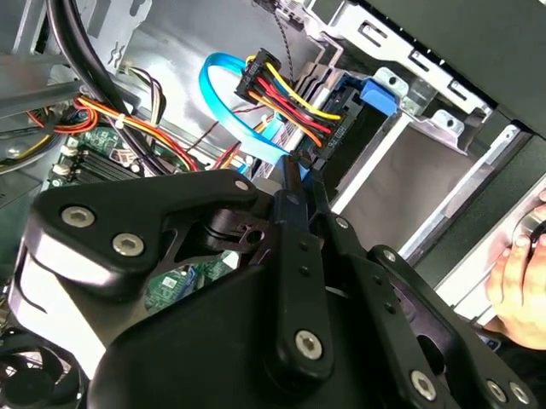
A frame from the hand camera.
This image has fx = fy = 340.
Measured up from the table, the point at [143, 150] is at 8.0 centimetres.
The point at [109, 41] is 5.9 centimetres above the table.
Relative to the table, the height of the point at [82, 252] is 26.0 centimetres.
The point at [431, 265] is 17.5 centimetres above the table.
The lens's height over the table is 31.6 centimetres.
